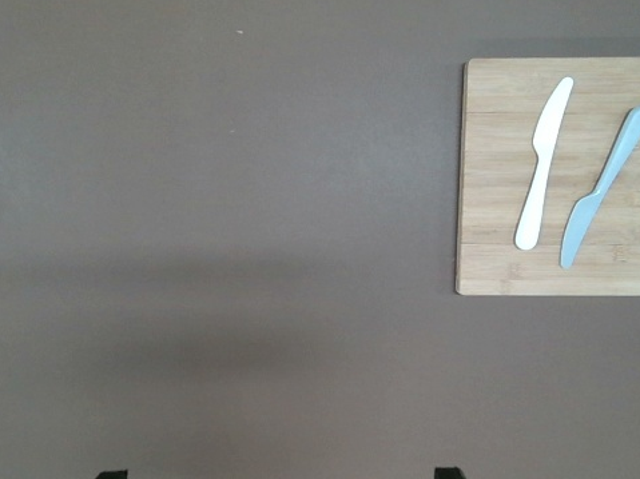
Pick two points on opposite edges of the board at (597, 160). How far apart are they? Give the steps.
Physical span ≈ 23.9 cm
Opposite edges: (597, 58), (597, 294)
Apparent span = 294 − 58 = 236 px
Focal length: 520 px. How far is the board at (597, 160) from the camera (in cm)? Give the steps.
Distance from the camera = focal length × physical span ÷ apparent span = 520 × 23.9 ÷ 236 = 52.7 cm
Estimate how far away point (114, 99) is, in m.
0.534
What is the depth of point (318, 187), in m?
0.545
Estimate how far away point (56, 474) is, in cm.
60.6
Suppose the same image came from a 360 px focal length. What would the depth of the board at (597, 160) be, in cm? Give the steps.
Distance from the camera = focal length × physical span ÷ apparent span = 360 × 23.9 ÷ 236 = 36.5 cm
